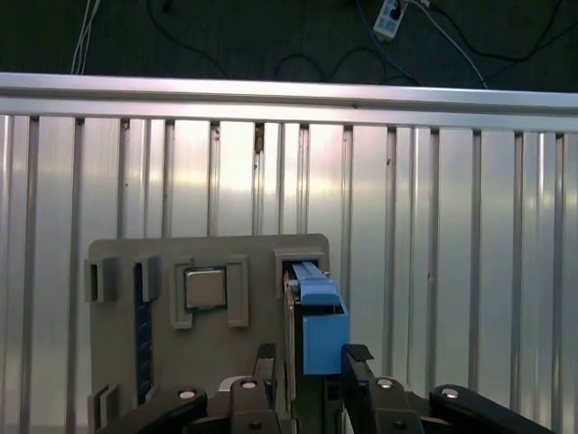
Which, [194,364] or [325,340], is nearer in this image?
[325,340]

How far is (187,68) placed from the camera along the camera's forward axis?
3.786ft

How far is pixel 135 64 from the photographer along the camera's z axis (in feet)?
3.775

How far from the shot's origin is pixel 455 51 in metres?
1.185

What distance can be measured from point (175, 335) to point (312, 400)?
18.1 cm

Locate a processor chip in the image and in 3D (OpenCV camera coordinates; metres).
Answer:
(205,289), at (-0.069, 0.056, 0.299)

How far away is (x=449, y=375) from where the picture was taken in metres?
0.322

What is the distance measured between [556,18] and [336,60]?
2.542 ft

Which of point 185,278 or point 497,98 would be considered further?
point 497,98

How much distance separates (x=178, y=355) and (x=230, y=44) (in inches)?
43.35

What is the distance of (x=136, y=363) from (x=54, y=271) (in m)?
0.114

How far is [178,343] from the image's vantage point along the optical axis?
30.7 cm

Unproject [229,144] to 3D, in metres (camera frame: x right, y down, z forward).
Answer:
(-0.052, -0.070, 0.320)

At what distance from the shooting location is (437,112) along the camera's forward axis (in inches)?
12.93

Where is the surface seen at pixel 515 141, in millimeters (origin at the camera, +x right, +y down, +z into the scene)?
(214, -76, 333)

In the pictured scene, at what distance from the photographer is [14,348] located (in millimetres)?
310

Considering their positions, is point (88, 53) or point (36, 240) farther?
point (88, 53)

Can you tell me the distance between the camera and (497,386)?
32.2cm
